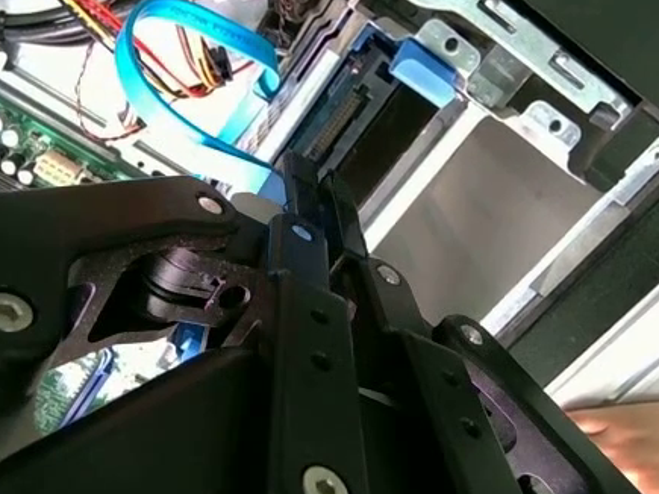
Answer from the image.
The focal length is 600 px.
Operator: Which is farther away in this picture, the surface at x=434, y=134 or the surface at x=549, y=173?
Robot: The surface at x=549, y=173 is more distant.
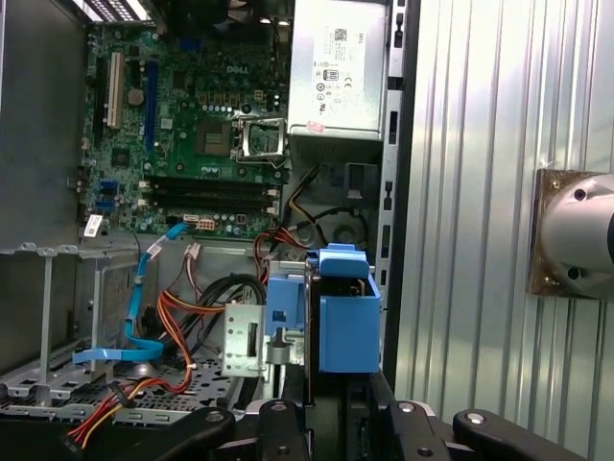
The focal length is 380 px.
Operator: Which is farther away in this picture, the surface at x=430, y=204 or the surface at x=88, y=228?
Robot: The surface at x=430, y=204 is more distant.
